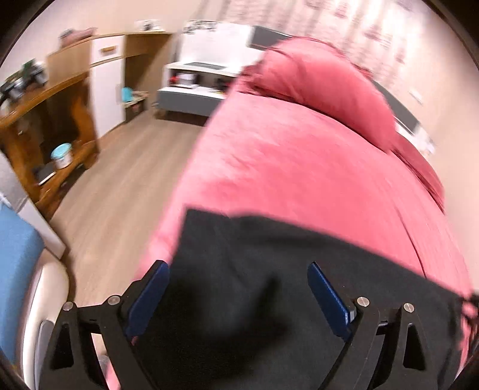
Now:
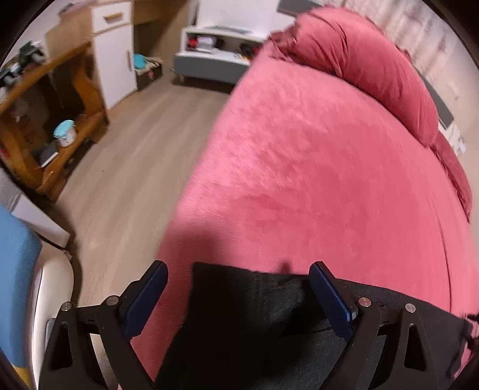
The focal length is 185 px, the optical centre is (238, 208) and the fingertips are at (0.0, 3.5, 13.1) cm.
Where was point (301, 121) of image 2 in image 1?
[258, 140]
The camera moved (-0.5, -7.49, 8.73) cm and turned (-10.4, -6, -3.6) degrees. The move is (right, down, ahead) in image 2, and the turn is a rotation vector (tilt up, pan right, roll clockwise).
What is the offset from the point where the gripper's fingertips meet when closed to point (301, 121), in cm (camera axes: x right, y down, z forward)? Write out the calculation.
Match in image 1: (258, 140)
Lens distortion: too large to triangulate
Estimated depth ≈ 24.0 cm
Right of the camera ≈ 9.3 cm
Down from the camera ≈ -12.9 cm
From the fingertips = (right, down, depth) - fingertips = (9.3, -12.9, 24.0) - (0.0, 3.5, 13.1) = (9.3, -16.4, 10.9) cm
Is that point where the fingertips would close? no
